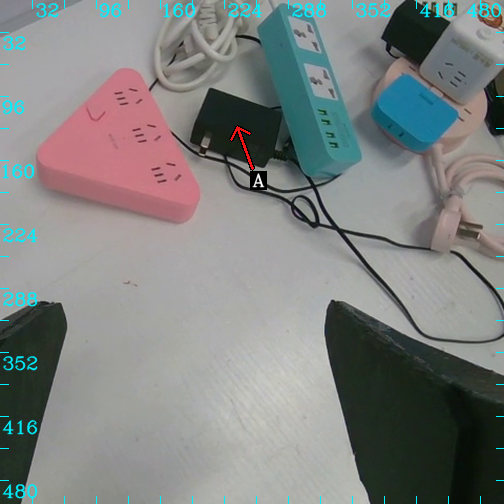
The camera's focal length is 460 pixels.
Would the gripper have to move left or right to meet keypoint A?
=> right
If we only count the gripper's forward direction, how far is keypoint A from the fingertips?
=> 26.1 cm
